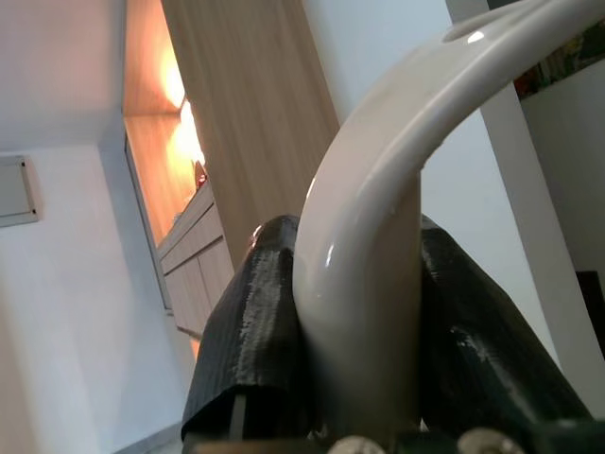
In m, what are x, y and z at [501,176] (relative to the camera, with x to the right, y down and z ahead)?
(0.389, -0.089, 0.735)

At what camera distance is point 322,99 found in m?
1.085

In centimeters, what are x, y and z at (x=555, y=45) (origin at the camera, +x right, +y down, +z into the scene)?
(5.3, -3.7, 7.9)

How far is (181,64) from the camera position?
0.933 m

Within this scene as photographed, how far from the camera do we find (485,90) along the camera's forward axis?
0.084 m

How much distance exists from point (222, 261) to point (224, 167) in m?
0.235

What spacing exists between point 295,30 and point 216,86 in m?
0.324

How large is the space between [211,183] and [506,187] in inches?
25.12

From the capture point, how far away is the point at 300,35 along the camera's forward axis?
1.099 metres

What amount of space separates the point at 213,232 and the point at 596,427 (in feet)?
3.121

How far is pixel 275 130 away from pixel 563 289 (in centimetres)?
74.3

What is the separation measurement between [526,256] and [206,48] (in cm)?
87.8

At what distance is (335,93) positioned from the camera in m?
1.094

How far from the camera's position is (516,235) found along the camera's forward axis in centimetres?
73.3

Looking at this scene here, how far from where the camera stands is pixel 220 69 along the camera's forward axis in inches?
38.17

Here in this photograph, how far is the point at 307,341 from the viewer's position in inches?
2.50

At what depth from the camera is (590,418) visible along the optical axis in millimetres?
75

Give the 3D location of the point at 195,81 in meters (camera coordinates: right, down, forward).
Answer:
(-0.263, -0.347, 0.936)
